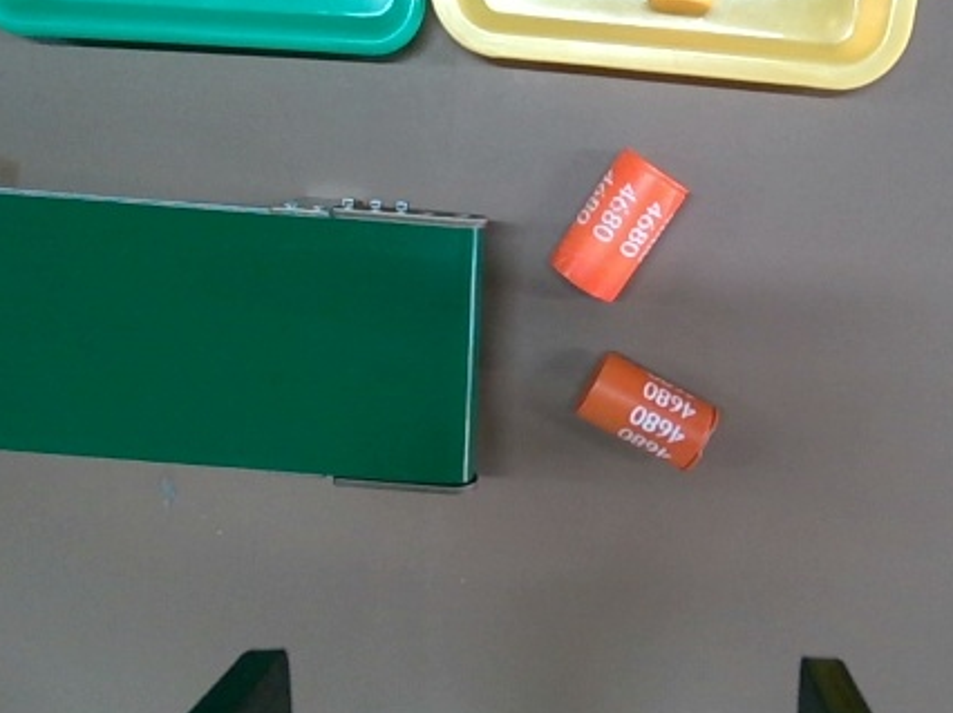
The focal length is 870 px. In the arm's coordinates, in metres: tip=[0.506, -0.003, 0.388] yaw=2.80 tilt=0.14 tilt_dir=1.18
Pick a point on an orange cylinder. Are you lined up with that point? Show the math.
Orange cylinder: pixel (636, 405)
Spot straight below the gripper: (589, 302)
Offset right in the image ≈ 0.028 m
Offset up in the image ≈ -0.056 m
Image right, in the arm's axes = (cos(yaw), sin(yaw)) = (cos(2.80), sin(2.80)) = (-0.942, 0.335)
Image up, in the arm's axes = (-sin(yaw), cos(yaw)) = (-0.335, -0.942)
Move = offset right × image right + offset up × image up = 0.028 × (-0.942, 0.335) + (-0.056) × (-0.335, -0.942) = (-0.008, 0.062) m
New position = tip + move = (0.506, -0.003) + (-0.008, 0.062) = (0.498, 0.059) m
Distance to move = √((-0.008)² + 0.062²) = 0.063 m
Lined up (within 0.02 m)? 0.063 ≥ 0.02, so no
